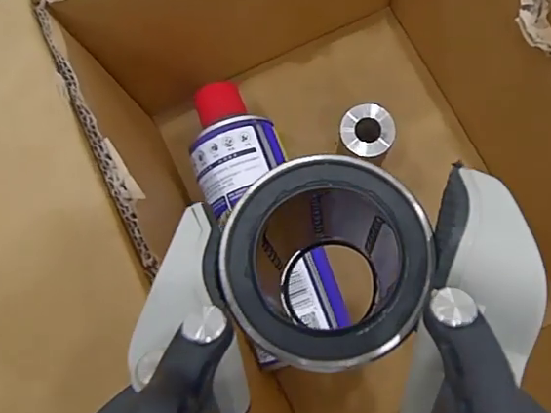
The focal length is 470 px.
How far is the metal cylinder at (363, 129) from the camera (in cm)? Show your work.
Actual size ≈ 3.9 cm
Endpoints: (340, 121), (394, 141)
Apparent size = √((394 - 340)² + (141 - 121)²) = 58 px
Distance from the camera = focal length · actual size / apparent size = 470 · 3.9 / 58 = 31.6 cm
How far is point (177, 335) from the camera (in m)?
0.09
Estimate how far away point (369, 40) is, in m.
0.39
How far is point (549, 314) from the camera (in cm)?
34.5
